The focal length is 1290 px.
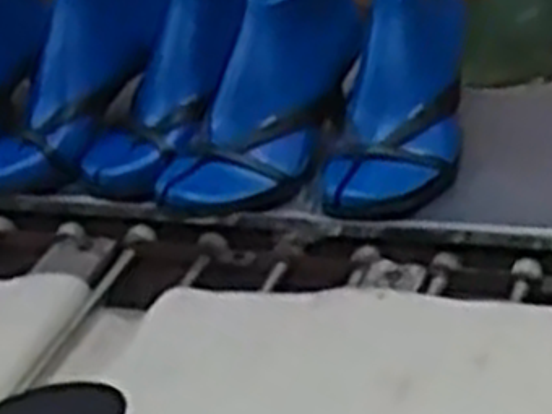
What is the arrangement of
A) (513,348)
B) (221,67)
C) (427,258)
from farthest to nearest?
(221,67), (427,258), (513,348)

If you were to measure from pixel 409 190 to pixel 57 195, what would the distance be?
319 mm

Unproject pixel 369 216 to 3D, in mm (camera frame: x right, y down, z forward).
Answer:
(75, 8, 1037)

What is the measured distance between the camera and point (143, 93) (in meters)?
1.137

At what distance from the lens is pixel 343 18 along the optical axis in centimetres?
113.2

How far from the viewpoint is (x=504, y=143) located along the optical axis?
1.170 metres

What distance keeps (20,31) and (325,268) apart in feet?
1.371

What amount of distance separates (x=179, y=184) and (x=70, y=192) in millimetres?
120

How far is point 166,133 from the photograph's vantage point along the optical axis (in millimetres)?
1096

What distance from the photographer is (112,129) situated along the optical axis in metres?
1.183

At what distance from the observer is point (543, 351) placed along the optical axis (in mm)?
901

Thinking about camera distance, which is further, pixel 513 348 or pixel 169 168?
pixel 169 168

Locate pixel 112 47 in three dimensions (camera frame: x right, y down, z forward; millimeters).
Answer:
(-143, -141, 1167)

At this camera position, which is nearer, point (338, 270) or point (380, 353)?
point (380, 353)

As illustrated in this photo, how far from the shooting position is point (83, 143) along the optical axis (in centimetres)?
116.5

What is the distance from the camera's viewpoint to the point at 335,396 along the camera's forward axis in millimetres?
893

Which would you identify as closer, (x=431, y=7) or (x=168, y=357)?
(x=168, y=357)

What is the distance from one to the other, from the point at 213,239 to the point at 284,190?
0.072 metres

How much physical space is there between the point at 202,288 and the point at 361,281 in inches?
5.04

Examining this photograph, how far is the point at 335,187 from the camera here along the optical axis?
1.019m

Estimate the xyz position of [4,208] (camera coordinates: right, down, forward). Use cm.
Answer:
(-23.6, 0.2, 116.0)

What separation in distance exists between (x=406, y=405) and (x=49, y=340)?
295mm

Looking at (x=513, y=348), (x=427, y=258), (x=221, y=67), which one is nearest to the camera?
(x=513, y=348)
